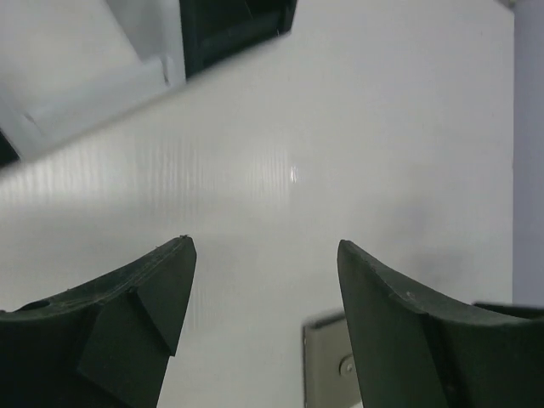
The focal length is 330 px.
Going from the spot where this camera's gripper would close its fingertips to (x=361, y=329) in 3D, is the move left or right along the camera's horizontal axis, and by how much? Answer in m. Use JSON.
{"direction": "right", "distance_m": 0.032}

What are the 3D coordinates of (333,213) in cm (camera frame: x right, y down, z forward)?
(6.5, 1.0, 37.6)

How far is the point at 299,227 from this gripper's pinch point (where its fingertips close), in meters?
0.202

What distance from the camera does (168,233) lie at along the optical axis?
275 millimetres

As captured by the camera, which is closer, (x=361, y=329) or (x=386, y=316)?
(x=386, y=316)

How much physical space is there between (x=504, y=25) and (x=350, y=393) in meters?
0.689

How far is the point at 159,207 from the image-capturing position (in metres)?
0.271

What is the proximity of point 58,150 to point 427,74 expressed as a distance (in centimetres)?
47.2

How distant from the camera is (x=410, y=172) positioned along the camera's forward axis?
45.6cm

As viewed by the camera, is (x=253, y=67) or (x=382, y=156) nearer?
(x=253, y=67)

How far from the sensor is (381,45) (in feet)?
1.377

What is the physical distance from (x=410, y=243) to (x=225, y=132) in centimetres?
30.1

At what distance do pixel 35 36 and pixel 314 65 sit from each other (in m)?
0.246

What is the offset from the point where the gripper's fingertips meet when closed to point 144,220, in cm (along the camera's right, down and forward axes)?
(-9.9, -0.3, 11.4)

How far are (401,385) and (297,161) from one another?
0.288m

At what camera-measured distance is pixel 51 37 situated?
230 mm

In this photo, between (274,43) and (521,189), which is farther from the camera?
(521,189)

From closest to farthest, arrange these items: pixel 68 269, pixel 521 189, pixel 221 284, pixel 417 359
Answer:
1. pixel 417 359
2. pixel 68 269
3. pixel 221 284
4. pixel 521 189

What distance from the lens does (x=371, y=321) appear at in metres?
0.095

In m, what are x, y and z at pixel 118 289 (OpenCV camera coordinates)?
(-0.041, 0.022, 0.086)

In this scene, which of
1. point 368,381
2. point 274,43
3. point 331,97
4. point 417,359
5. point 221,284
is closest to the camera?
point 417,359

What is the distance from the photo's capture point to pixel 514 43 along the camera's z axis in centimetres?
69.4

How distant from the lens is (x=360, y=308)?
0.351 ft

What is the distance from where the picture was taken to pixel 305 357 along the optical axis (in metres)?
0.358

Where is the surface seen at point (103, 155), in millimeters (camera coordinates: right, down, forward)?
(-128, -36, 248)

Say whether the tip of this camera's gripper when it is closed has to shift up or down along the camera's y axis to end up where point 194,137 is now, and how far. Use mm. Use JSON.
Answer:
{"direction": "up", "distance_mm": 73}

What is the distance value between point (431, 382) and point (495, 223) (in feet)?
2.198
